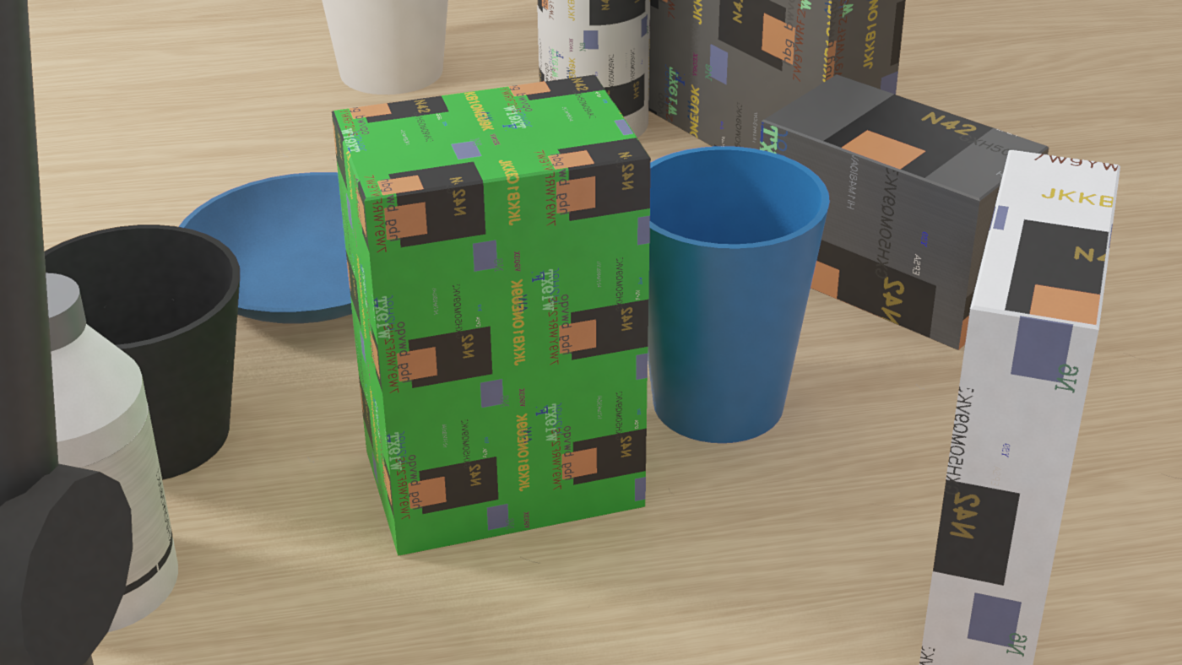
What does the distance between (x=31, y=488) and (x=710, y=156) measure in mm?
359

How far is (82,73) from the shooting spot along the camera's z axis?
1.007 m

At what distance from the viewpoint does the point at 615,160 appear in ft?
1.943

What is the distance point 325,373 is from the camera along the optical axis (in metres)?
0.762

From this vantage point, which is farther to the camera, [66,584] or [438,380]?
[438,380]

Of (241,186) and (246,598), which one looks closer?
(246,598)

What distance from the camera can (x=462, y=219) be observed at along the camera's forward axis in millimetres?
587

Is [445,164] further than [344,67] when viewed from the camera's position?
No

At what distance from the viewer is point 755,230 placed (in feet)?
2.385

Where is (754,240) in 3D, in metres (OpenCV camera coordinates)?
(0.069, -0.039, 0.729)

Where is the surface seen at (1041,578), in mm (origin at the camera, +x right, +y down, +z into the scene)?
(133, 73, 508)

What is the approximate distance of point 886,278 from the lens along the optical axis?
0.781m

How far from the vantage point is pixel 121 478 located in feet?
1.972

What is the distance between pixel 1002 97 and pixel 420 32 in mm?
330

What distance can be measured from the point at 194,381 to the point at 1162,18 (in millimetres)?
670

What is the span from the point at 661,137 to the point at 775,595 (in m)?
0.360

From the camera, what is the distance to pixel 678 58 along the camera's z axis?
3.032 feet
